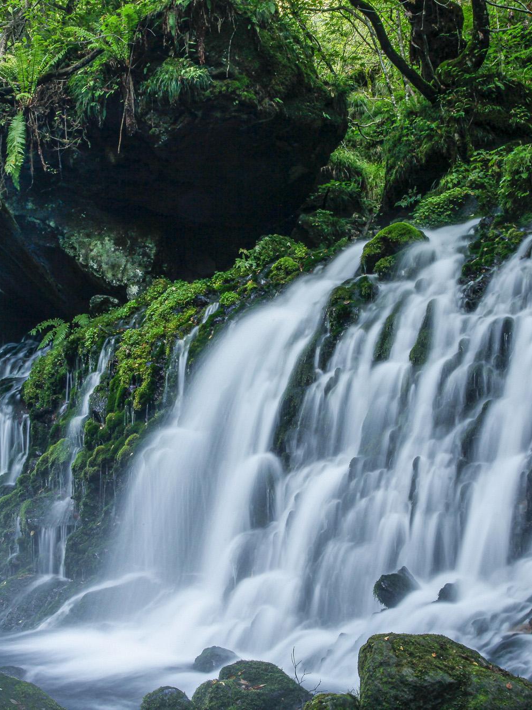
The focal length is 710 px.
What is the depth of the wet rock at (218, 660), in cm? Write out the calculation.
Endpoints: (194, 669), (231, 650)
Physical span ~ 33.9 cm
Span in pixels = sqrt((231 - 194)**2 + (669 - 650)**2) = 42 px
Depth = focal length * physical span / span in pixels = 710 * 33.9 / 42 = 573.1 cm
